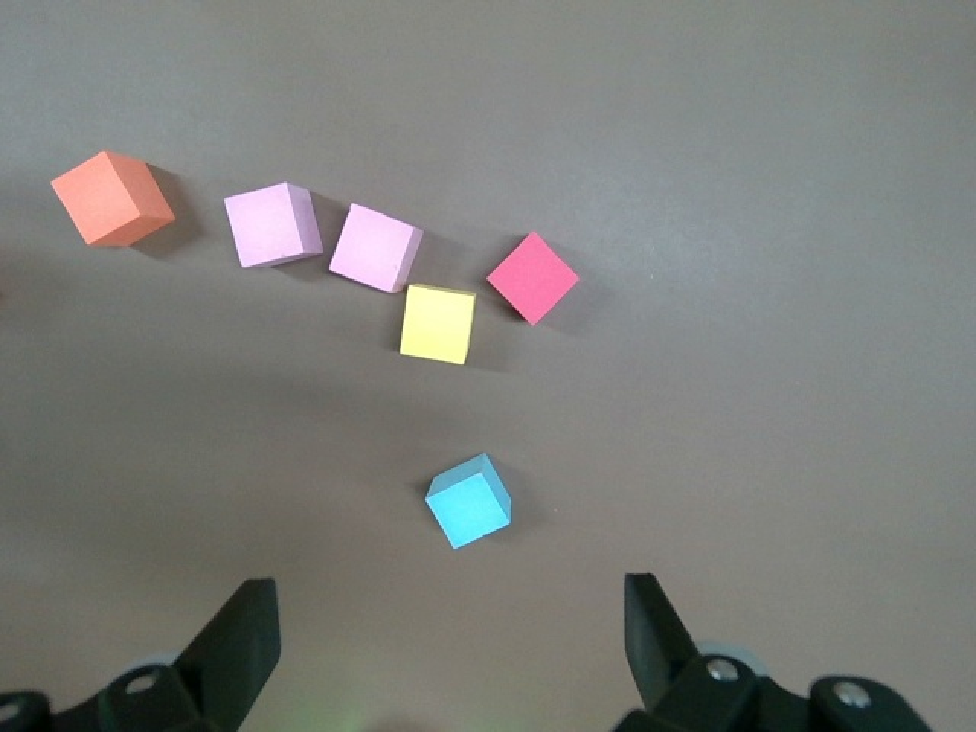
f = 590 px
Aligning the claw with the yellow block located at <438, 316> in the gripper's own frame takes 34 millimeters left and 63 millimeters up.
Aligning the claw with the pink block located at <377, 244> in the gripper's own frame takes 87 millimeters left and 127 millimeters up.
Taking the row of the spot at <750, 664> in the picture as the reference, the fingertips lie above it.
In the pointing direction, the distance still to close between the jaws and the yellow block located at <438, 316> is 378 millimeters.
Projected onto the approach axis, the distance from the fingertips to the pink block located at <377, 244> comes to 377 millimeters.
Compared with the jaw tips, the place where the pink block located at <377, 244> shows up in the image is higher.
